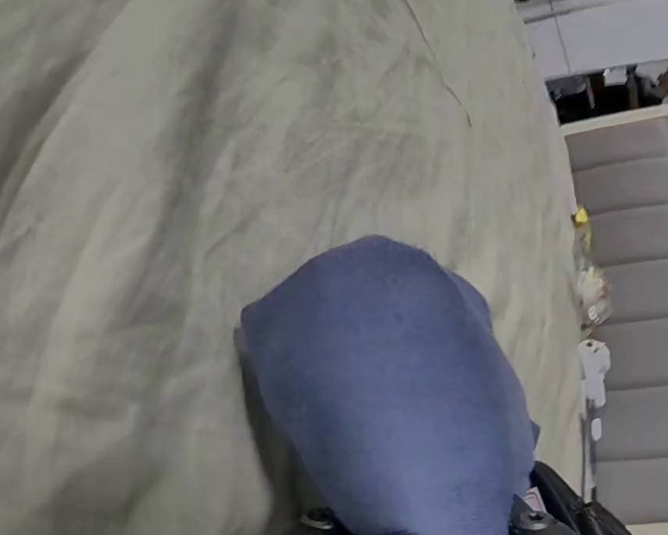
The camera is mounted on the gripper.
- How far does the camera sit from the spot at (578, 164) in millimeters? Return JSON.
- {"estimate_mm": 1138}
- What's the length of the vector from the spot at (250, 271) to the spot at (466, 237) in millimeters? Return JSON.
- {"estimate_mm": 165}
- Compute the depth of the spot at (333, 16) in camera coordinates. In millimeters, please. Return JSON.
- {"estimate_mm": 148}
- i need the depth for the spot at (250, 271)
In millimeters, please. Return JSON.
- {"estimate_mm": 102}
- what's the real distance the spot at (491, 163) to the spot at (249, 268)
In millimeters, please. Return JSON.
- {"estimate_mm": 271}
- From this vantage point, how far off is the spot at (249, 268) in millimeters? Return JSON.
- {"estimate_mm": 102}
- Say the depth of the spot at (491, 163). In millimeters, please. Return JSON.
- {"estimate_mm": 321}
